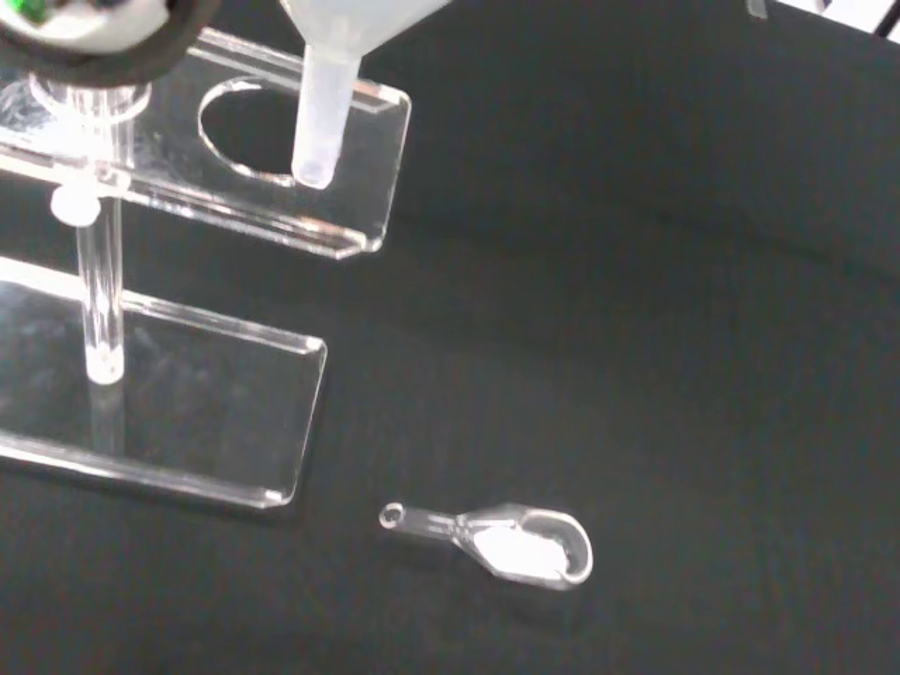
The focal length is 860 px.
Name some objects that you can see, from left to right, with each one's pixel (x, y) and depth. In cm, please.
clear acrylic rack: [100, 378], 41.3 cm
white plastic funnel: [336, 34], 27.4 cm
clear glass spoon: [518, 543], 42.6 cm

